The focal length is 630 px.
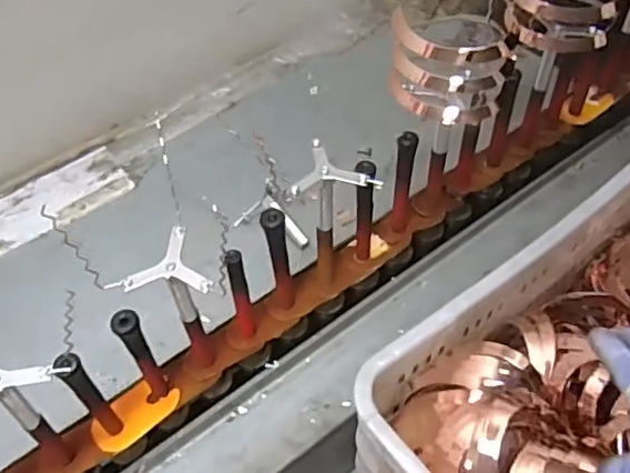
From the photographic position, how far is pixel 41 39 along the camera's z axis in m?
0.757

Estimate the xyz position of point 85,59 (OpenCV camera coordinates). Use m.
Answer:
(-0.292, -0.226, 0.806)

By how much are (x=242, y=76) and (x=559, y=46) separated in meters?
0.442

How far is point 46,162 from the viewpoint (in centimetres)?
83.9

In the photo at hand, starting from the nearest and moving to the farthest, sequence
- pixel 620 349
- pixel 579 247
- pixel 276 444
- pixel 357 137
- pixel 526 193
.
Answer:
pixel 620 349 → pixel 276 444 → pixel 579 247 → pixel 526 193 → pixel 357 137

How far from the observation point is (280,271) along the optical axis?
630mm

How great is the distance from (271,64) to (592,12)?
0.455 m

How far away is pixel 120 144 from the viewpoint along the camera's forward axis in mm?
856

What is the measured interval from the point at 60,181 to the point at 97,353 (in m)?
0.276

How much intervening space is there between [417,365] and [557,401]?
0.126m

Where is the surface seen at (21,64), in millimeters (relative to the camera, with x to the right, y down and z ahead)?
(-353, -206, 759)

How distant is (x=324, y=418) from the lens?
2.047 ft

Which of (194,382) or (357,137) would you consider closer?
(194,382)

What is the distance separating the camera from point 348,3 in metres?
0.995

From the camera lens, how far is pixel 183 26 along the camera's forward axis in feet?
2.806

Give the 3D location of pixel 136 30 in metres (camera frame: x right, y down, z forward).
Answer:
(-0.233, -0.269, 0.828)

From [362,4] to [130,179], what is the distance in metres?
0.464

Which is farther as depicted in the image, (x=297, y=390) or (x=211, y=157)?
(x=211, y=157)

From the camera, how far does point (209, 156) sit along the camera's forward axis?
0.817 m

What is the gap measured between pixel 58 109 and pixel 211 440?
18.61 inches

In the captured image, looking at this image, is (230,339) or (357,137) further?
(357,137)

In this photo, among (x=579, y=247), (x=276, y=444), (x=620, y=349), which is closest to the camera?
(x=620, y=349)

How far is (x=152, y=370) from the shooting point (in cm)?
59.9
